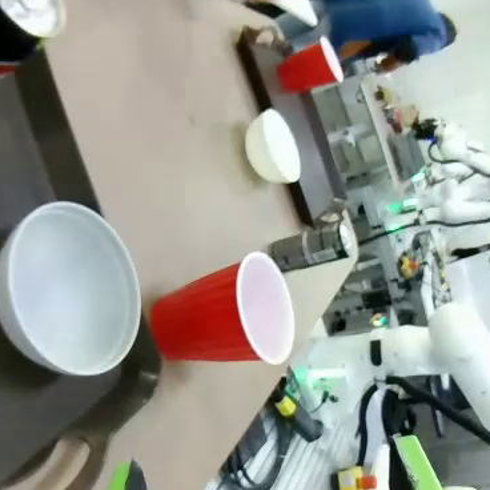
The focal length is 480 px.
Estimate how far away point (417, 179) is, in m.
2.570
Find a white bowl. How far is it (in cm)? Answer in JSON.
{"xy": [64, 285], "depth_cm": 32.2}
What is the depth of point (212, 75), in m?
0.656
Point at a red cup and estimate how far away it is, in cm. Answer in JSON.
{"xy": [229, 316], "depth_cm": 37.2}
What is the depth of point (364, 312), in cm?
249.0
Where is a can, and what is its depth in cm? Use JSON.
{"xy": [16, 9], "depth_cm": 20.1}
